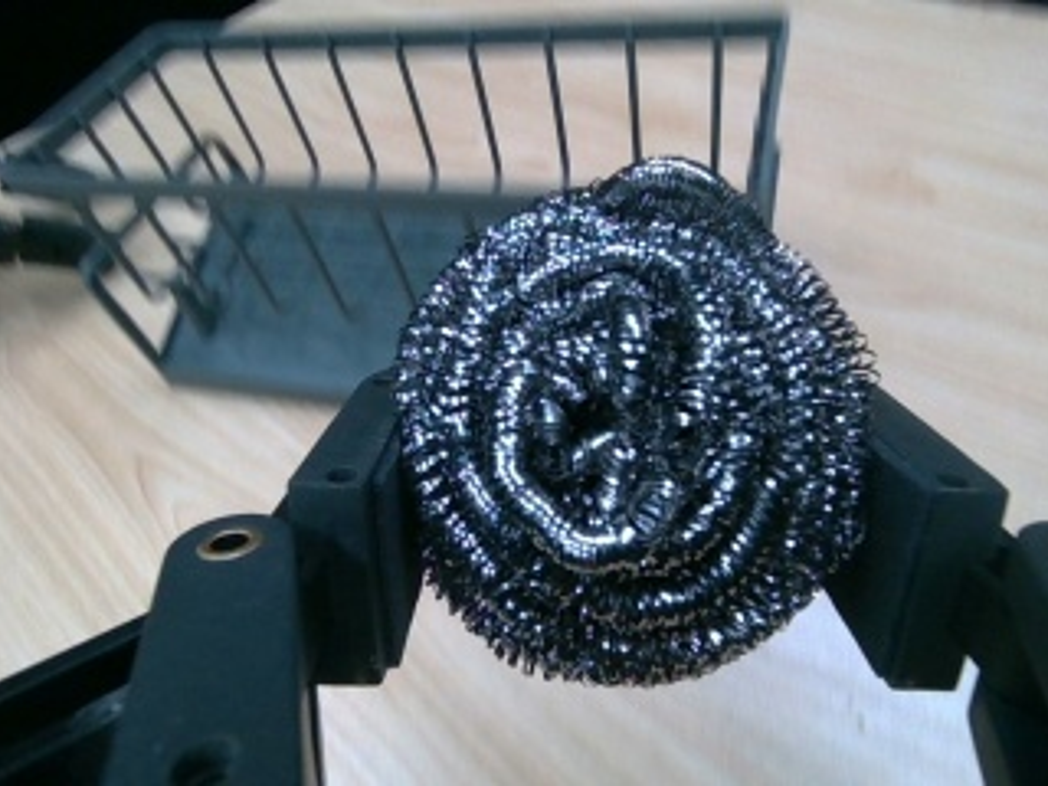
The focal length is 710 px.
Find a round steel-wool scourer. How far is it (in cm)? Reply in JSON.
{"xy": [636, 378], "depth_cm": 7.6}
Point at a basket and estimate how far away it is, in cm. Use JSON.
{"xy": [319, 188], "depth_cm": 19.5}
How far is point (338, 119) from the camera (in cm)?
41.0
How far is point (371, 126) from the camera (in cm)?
40.2
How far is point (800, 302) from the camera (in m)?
0.078
